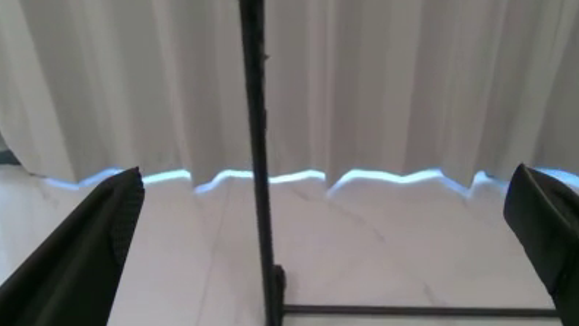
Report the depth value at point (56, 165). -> It's about 1512 millimeters away.
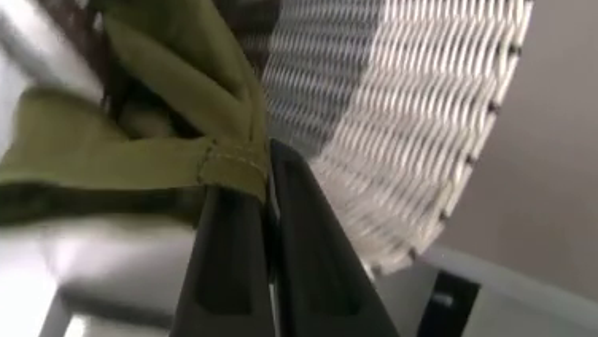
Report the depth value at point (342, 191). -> It's about 451 millimeters away.
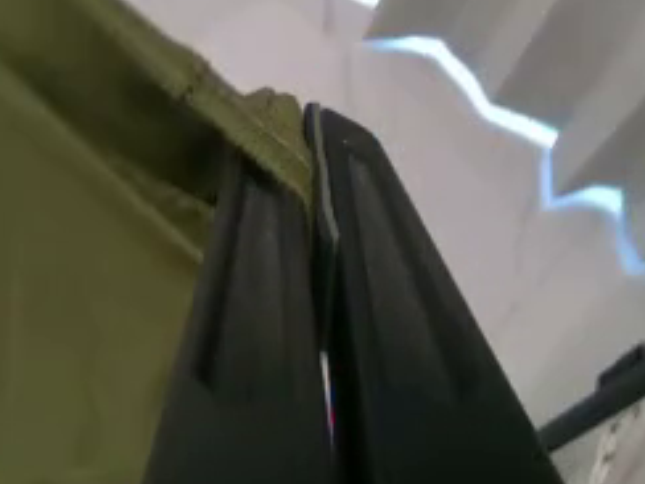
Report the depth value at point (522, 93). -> It's about 1480 millimeters away.
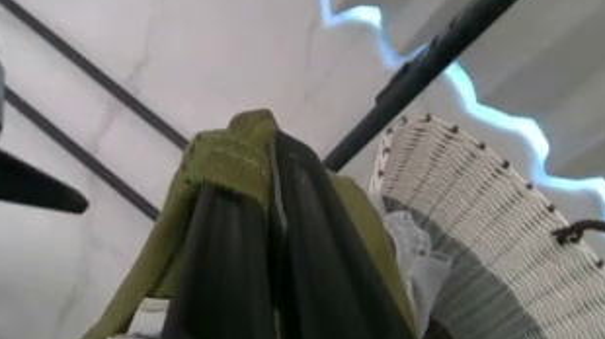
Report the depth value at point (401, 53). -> It's about 1429 millimeters away.
